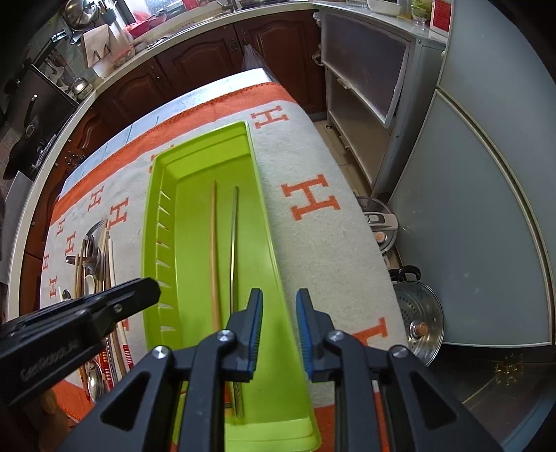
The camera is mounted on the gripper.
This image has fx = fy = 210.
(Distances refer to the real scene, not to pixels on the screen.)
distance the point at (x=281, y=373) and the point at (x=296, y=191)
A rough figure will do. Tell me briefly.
~172 mm
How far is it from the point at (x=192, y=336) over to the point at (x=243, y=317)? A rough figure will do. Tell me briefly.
They're about 117 mm apart.
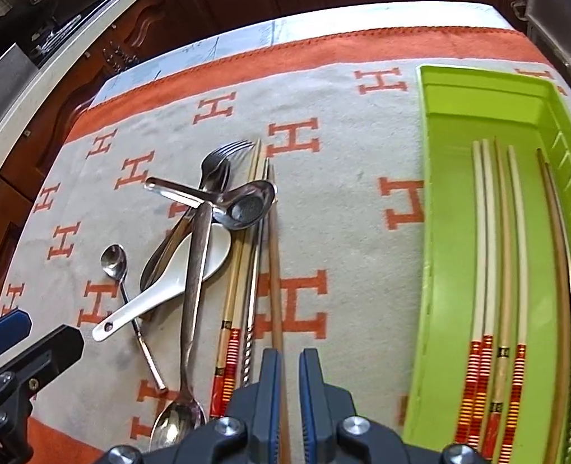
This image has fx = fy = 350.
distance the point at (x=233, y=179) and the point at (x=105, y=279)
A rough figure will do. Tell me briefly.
~144 mm
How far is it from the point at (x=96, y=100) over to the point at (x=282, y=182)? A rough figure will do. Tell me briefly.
They're about 455 mm apart.
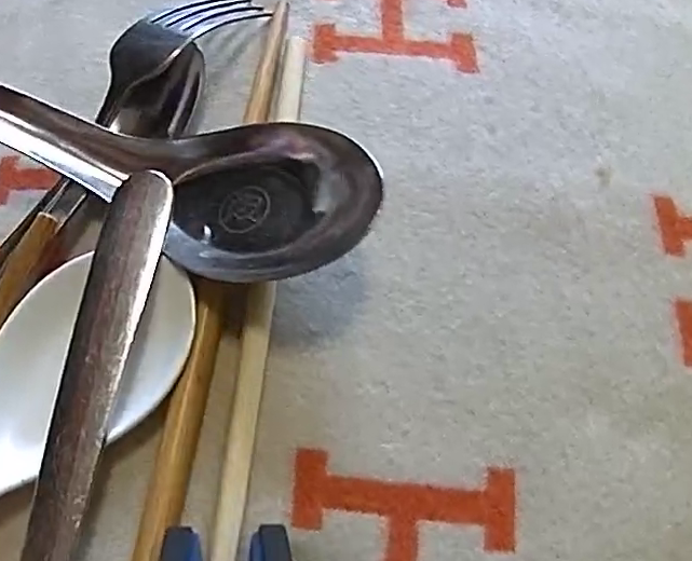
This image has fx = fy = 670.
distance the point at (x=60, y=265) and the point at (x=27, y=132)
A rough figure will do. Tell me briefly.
~37 mm
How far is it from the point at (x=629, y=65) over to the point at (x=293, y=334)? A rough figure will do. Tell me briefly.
They're about 131 mm apart.
